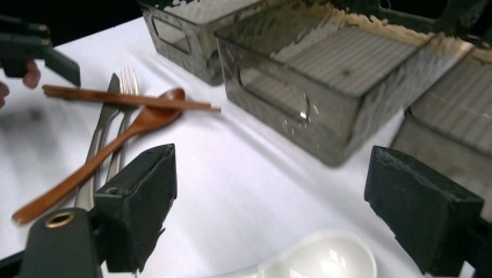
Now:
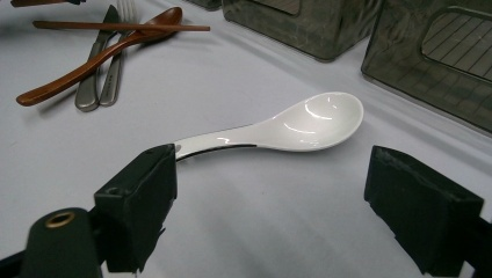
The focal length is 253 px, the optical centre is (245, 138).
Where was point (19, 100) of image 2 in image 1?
[15, 218]
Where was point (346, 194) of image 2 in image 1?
out of view
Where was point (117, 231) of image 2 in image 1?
on the gripper
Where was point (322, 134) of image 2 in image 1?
out of view
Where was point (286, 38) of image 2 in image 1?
[291, 136]
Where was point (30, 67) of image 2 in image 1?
[30, 157]
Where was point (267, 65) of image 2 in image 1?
[272, 169]
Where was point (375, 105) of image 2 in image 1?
[386, 236]
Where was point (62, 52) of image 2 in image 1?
[62, 137]
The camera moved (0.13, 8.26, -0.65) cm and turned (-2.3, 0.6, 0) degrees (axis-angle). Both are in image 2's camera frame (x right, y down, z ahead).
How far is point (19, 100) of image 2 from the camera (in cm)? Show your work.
Same point in image 1: (15, 218)
Lens distortion: small
Without the rotation = (15, 218) rotated by (2.3, -0.6, 0) degrees = (13, 208)
Shift in y = 208 − 100 = 108 px
Pixels from centre = 208 − 138 = 70 px
Depth = (focal length × move down − pixels from centre × move ahead) / shift = (253 × 8.26 − 70 × (-0.65)) / 108 = (2089.78 − (-45.5)) / 108 = 2135.28 / 108 = 19.8 cm
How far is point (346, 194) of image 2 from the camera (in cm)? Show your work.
Same point in image 1: out of view, so can't triangulate
Depth by eye ≈ 13.8 cm
